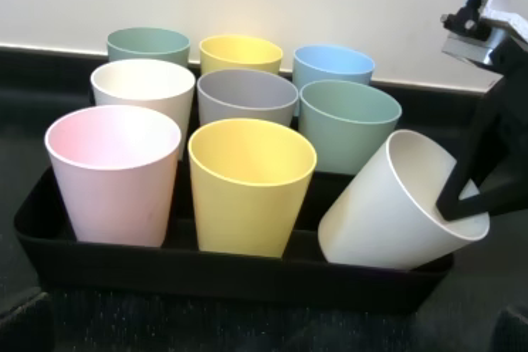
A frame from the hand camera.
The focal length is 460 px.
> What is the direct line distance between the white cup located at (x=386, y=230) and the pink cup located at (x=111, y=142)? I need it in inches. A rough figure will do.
About 7 inches.
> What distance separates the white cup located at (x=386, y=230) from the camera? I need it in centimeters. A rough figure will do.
Around 25 centimeters.
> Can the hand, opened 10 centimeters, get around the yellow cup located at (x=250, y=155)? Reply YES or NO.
YES.
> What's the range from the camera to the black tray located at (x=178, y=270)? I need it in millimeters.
266 millimeters or so.
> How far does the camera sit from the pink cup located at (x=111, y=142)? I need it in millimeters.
297 millimeters or so.
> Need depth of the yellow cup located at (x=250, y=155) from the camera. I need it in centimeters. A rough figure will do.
About 30 centimeters from the camera.
